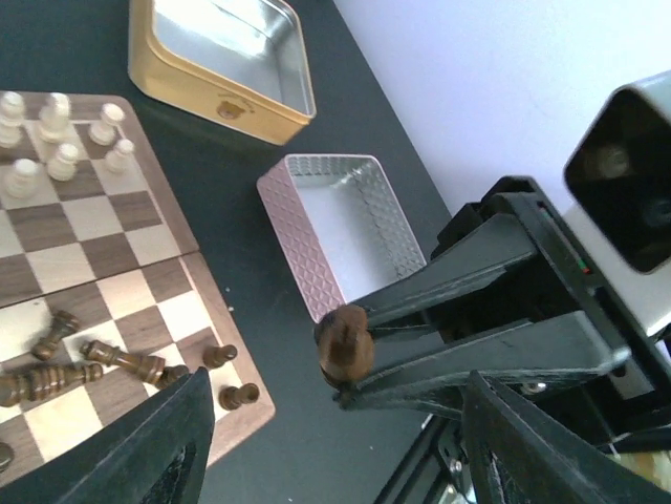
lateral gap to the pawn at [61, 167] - 7.3 inches to the left
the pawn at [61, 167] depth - 10.6 inches
